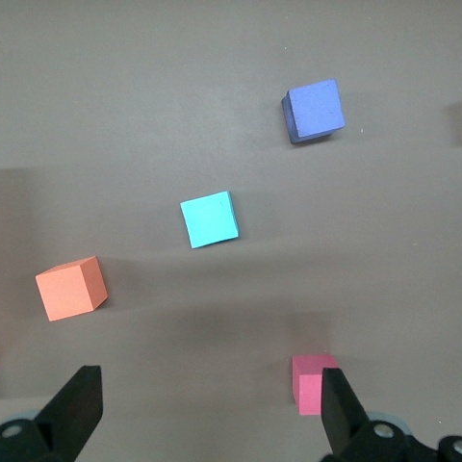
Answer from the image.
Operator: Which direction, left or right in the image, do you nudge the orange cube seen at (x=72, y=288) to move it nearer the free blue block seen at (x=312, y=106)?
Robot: Right
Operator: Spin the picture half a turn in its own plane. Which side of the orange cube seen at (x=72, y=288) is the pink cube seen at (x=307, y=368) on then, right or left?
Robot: Left
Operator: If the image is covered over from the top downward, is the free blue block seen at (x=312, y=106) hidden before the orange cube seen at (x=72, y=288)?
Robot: Yes
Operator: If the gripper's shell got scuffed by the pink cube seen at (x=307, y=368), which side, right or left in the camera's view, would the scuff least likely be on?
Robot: Left
